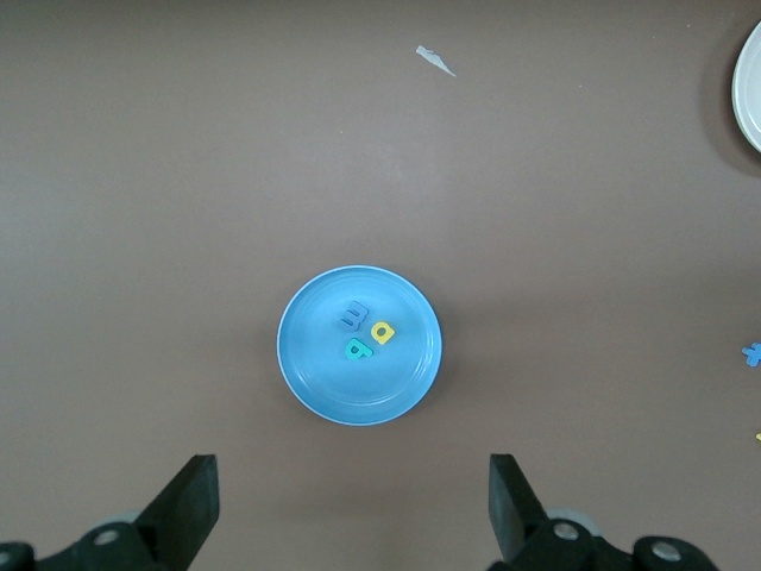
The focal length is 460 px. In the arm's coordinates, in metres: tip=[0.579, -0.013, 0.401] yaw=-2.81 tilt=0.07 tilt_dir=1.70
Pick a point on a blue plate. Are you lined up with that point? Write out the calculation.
Blue plate: at (358, 333)
Going straight down, the gripper lands at: (380, 289)
Offset right in the image: about -0.028 m
Offset up in the image: about -0.055 m
Image right, in the arm's axes = (cos(yaw), sin(yaw)) = (cos(-2.81), sin(-2.81)) = (-0.946, -0.326)
Image up, in the arm's axes = (-sin(yaw), cos(yaw)) = (0.326, -0.946)
Move = offset right * image right + offset up * image up = -0.028 * (-0.946, -0.326) + (-0.055) * (0.326, -0.946) = (0.009, 0.061) m
Target = tip + move = (0.579, -0.013) + (0.009, 0.061) = (0.588, 0.048) m
Length of the move = sqrt(0.009^2 + 0.061^2) = 0.062 m
Lined up (within 0.02 m)? 0.062 >= 0.02, so no
